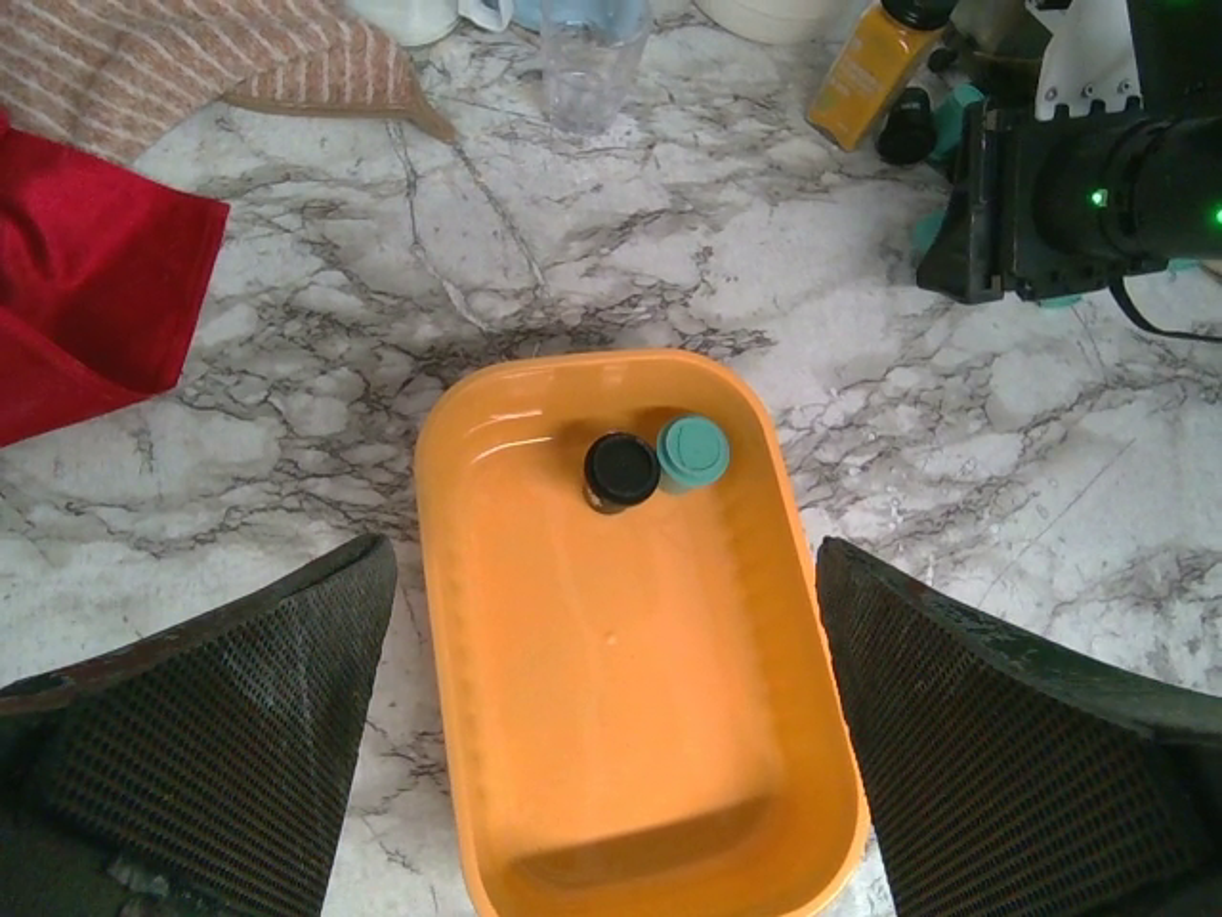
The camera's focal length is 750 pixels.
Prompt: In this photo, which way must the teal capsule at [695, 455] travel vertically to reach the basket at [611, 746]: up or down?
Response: Down

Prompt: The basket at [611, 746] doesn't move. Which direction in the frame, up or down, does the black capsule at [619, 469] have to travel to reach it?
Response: Down

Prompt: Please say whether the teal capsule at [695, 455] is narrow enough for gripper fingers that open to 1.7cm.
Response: No

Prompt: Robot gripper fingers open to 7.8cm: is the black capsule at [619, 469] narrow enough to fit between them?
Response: Yes

